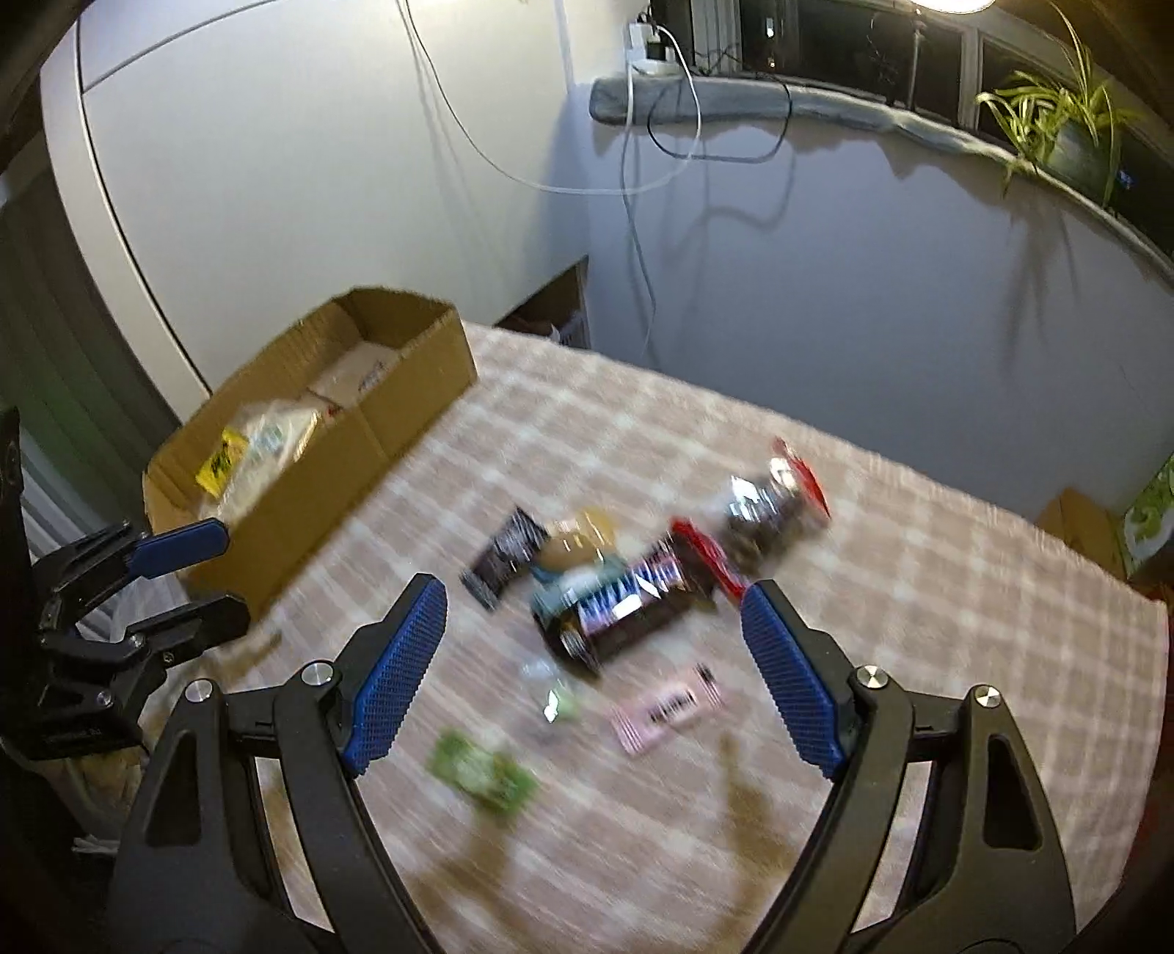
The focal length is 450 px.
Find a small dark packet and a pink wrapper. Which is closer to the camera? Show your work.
Small dark packet: at (506, 558), depth ≈ 22.0 cm
Pink wrapper: at (667, 708), depth ≈ 17.4 cm
Comparison: 17.4 < 22.0
Closer: pink wrapper
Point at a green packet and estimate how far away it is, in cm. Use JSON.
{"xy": [480, 770], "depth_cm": 15.9}
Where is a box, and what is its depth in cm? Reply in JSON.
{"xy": [410, 419], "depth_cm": 28.7}
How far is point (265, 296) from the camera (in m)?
0.33
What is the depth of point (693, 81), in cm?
43.2
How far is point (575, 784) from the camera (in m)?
0.16
